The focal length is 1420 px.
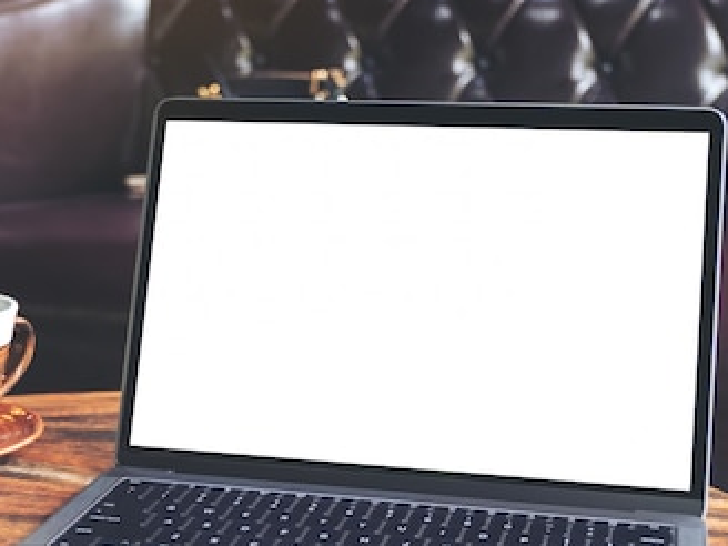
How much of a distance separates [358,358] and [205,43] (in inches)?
50.9

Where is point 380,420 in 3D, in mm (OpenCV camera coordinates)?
(10, 87, 841)

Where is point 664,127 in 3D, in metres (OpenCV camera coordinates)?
(0.18, -0.09, 0.86)

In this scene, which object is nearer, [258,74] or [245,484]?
[245,484]

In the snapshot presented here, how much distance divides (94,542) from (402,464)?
0.19 m

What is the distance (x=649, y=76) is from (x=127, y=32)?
742mm

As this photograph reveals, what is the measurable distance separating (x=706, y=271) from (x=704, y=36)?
115cm

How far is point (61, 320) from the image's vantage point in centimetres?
157

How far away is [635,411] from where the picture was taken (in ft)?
2.66

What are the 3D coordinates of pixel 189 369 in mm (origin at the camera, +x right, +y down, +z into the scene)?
(-108, 60, 872)

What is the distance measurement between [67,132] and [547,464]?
1.30 m

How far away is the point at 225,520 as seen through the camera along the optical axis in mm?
762

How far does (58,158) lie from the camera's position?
1.95m

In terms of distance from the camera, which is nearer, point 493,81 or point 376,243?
point 376,243

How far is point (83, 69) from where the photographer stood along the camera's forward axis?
1.99 meters

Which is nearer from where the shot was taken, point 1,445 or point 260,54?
point 1,445

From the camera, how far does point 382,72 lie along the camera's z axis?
202cm

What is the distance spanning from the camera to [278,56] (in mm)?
2045

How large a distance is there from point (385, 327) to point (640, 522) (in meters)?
0.19

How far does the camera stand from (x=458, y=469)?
819mm

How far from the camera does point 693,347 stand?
82 centimetres
